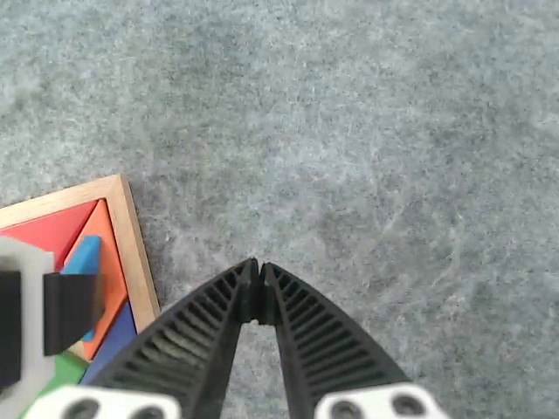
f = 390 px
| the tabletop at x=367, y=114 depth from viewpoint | 20.9 centimetres |
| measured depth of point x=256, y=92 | 21.4 centimetres |
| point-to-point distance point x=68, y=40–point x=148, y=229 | 12.2 centimetres |
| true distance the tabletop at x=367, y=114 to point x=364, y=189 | 4.1 centimetres |
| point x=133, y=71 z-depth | 21.9 centimetres |
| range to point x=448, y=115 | 20.7 centimetres |
